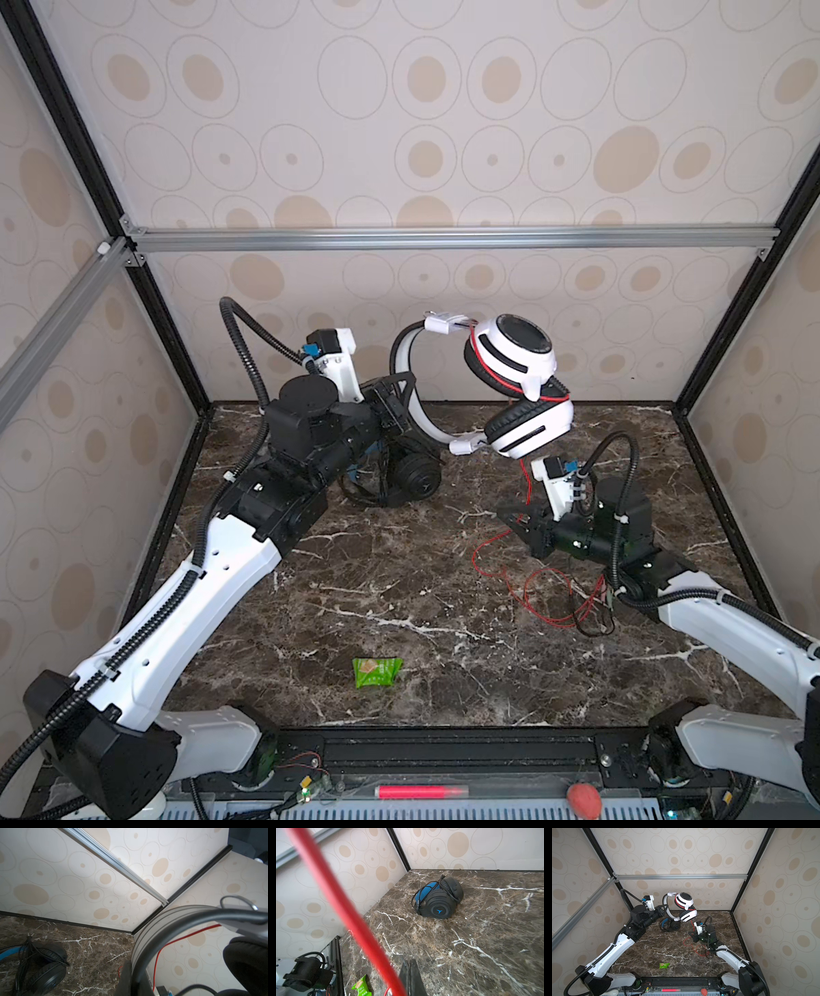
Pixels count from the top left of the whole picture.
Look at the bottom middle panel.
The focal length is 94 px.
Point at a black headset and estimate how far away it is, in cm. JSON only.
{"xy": [439, 900], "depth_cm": 29.0}
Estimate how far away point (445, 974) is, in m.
0.24
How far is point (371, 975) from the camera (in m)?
0.34
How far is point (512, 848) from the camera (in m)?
0.33
